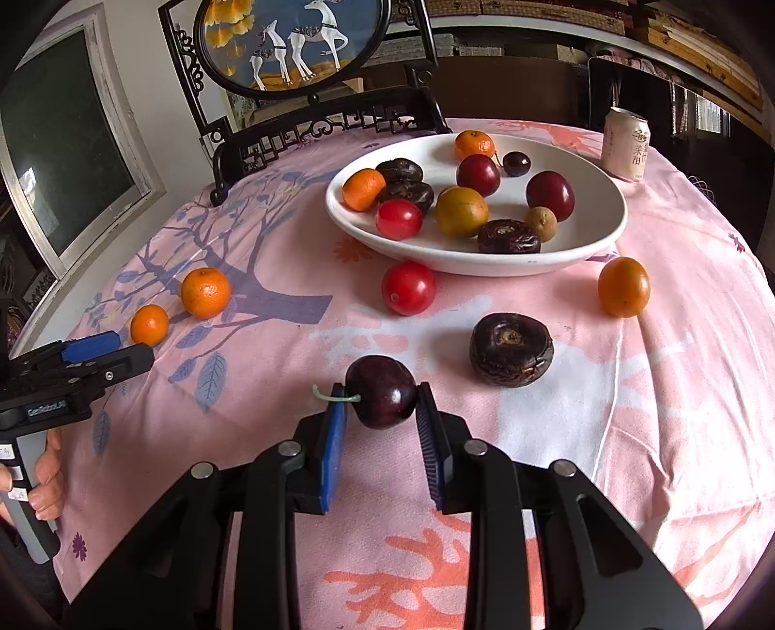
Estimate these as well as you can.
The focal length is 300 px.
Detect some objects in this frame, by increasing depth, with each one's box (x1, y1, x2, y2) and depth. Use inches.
1. dark brown water chestnut: [345, 355, 417, 429], 4.5 in
2. dark brown water chestnut: [469, 313, 554, 387], 4.9 in
3. yellow-orange cherry tomato: [598, 257, 651, 318], 5.0 in
4. red cherry tomato: [382, 261, 436, 315], 6.3 in
5. dark brown water chestnut: [477, 219, 541, 254], 6.4 in
6. small brown longan: [525, 206, 558, 243], 6.7 in
7. white oval plate: [326, 134, 627, 277], 7.0 in
8. red cherry tomato: [375, 199, 423, 240], 7.7 in
9. dark brown water chestnut: [377, 180, 434, 215], 8.4 in
10. dark brown water chestnut: [376, 158, 423, 184], 9.2 in

